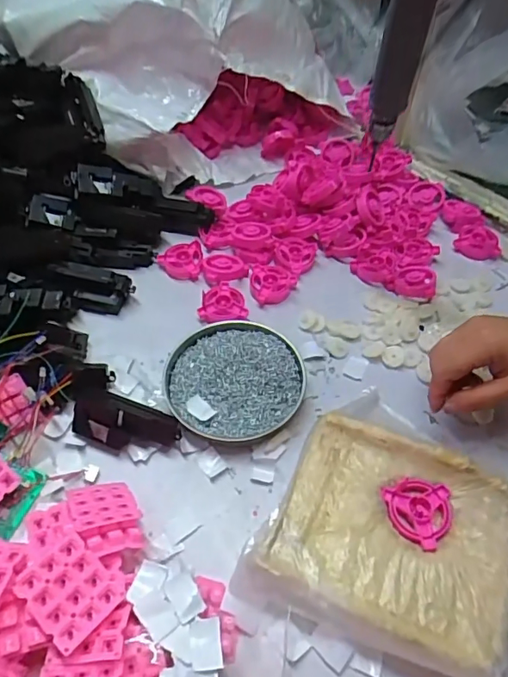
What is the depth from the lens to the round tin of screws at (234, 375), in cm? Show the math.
Opposite edges: (163, 381), (306, 381)
Real size across the line of sight ≈ 14.2 cm
Size in the image = 306 - 163 = 143 px
Focal length ≈ 490 px
Depth = focal length × real size / size in the image = 490 × 14.2 / 143 = 48.7 cm
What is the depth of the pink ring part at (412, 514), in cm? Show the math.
Opposite edges: (423, 479), (423, 550)
Real size across the line of sight ≈ 5.8 cm
Size in the image = 550 - 479 = 71 px
Depth = focal length × real size / size in the image = 490 × 5.8 / 71 = 40.0 cm
